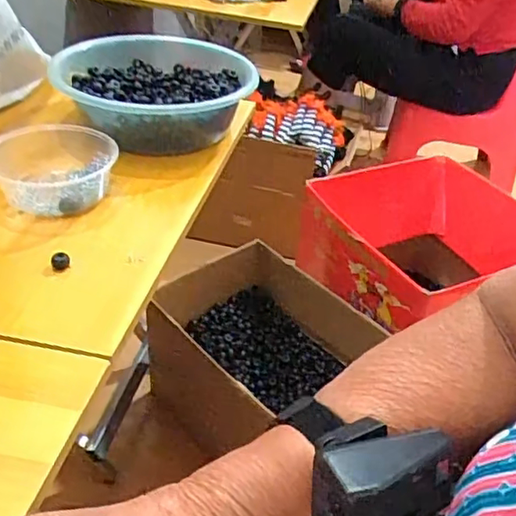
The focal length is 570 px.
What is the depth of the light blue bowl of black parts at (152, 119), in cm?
81.2
